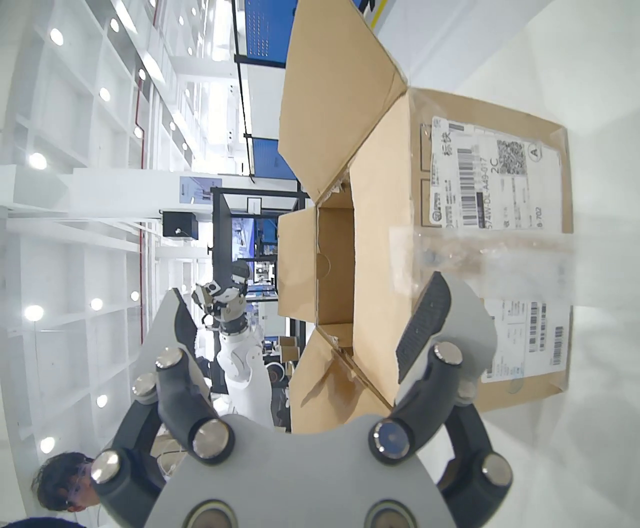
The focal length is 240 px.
> Of the spot at pixel (248, 60) and the spot at pixel (141, 466), which lies nearer to the camera?
the spot at pixel (141, 466)
> Of the spot at pixel (398, 287) and the spot at pixel (334, 200), which lies nearer to the camera?
the spot at pixel (398, 287)
> Of the spot at pixel (315, 142) and the spot at pixel (144, 180), which lies nearer to the camera?
the spot at pixel (315, 142)
> Need depth of the spot at pixel (572, 255) from the camera.
180 mm
